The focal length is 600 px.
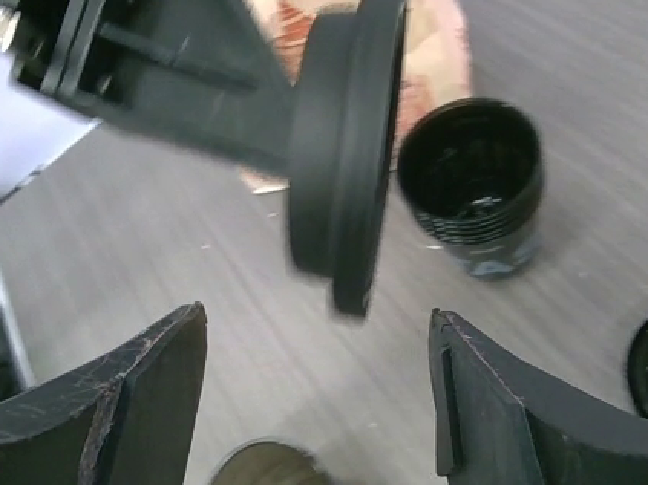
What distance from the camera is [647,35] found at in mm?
495

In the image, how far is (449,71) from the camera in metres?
0.43

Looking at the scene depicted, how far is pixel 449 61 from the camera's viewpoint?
16.74 inches

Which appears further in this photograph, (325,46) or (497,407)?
(325,46)

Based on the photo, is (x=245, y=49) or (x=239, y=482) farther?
(x=239, y=482)

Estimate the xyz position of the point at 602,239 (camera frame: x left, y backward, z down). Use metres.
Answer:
(-0.202, -0.432, -0.002)

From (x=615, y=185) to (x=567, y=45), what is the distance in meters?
0.15

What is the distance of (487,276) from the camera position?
0.43 m

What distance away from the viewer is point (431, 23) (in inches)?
15.35

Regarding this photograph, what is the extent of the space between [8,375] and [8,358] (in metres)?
0.02

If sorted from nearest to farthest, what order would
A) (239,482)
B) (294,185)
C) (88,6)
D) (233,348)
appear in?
(294,185)
(88,6)
(239,482)
(233,348)

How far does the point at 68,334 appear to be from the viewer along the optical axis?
23.30 inches

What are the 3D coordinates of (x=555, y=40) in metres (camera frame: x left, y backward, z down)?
(-0.204, -0.529, -0.178)

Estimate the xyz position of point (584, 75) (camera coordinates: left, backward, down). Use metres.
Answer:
(-0.218, -0.501, -0.139)

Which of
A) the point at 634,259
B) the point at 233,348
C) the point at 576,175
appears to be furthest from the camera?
the point at 233,348

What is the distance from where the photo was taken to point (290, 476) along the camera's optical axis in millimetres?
403

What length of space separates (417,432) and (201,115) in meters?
0.31

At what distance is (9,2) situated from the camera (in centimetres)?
16.1

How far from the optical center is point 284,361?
1.594 feet

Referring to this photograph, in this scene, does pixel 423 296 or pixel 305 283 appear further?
pixel 305 283

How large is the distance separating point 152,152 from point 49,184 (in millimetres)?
149

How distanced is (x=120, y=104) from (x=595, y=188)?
378 mm

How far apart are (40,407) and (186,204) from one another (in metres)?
0.54
